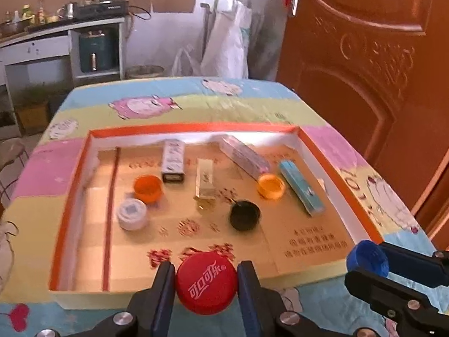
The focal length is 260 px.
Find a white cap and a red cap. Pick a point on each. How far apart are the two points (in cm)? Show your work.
White cap: at (131, 214), depth ~ 23.2 cm
Red cap: at (206, 283), depth ~ 11.3 cm
Offset in the image plane ~ 7.4 cm
Depth offset = 23.2 - 11.3 = 11.9 cm
Distance = sqrt(offset in the image plane**2 + depth offset**2) = sqrt(7.4**2 + 11.9**2) = 14.0 cm
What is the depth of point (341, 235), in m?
0.254
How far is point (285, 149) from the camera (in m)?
0.359
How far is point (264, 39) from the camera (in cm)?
139.3
